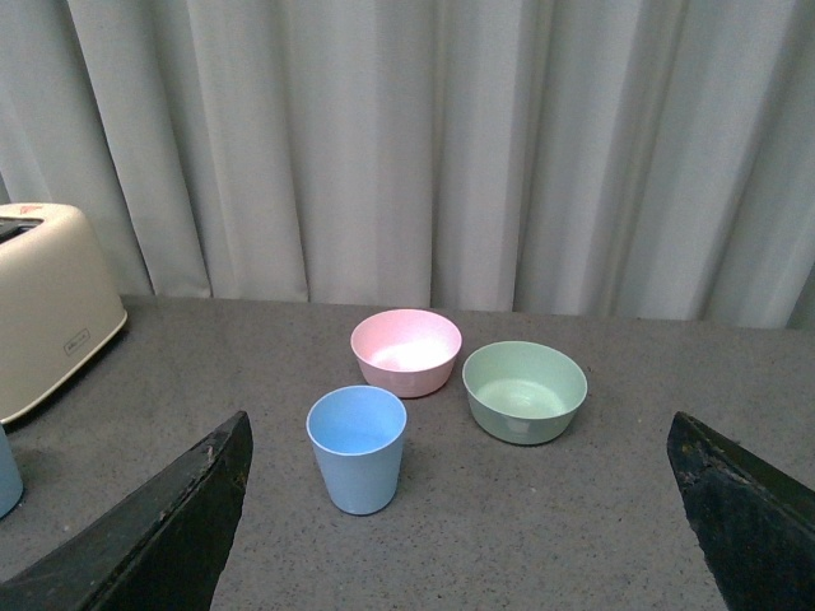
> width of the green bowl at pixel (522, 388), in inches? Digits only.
4.5
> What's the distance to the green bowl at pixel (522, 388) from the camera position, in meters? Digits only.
0.537
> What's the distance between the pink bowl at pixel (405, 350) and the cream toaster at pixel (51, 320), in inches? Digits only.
14.9
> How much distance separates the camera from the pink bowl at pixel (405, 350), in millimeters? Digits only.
600
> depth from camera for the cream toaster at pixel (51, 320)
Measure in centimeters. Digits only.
52.5
